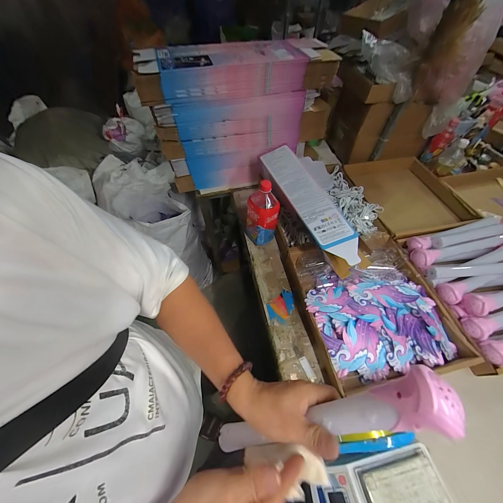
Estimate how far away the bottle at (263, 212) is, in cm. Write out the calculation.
Endpoints: (264, 179), (262, 245)
Physical size ≈ 20.0 cm
Size in the image = √((264 − 262)² + (245 − 179)²) = 66 px
Focal length ≈ 220 px
Depth = focal length × physical size ÷ size in the image = 220 × 20.0 ÷ 66 = 66.7 cm
